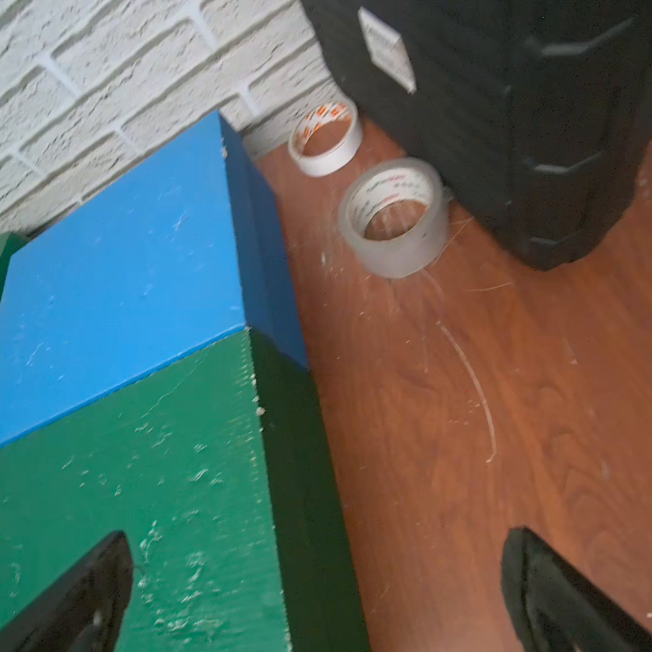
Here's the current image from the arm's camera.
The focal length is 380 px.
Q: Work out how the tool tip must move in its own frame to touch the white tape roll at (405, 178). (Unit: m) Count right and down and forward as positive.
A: 0.076, -0.050, 0.333
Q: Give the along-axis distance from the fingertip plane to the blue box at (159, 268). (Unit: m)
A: 0.272
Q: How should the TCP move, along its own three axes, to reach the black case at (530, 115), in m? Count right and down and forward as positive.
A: 0.100, -0.095, 0.152
